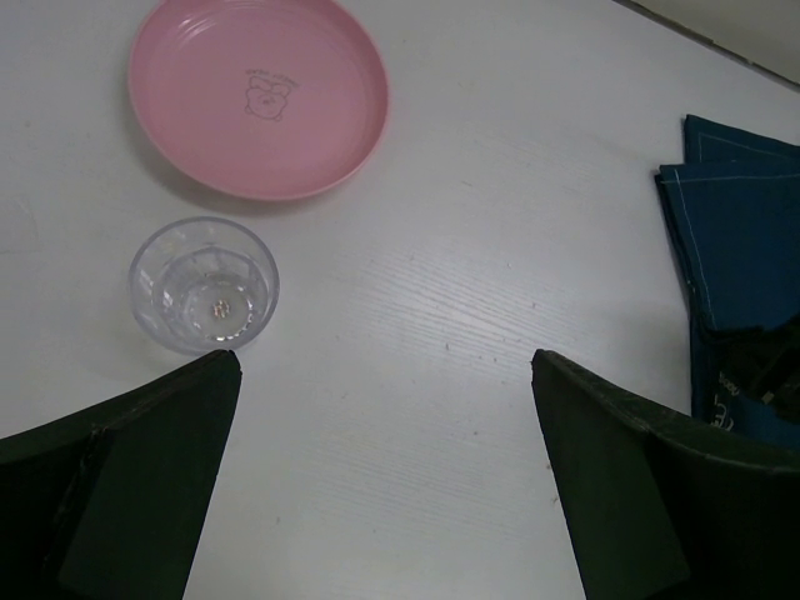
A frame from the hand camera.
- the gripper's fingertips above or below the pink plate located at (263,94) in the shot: Below
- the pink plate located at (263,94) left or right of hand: Left
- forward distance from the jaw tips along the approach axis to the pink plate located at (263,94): 31.1 centimetres
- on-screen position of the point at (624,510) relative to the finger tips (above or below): Below
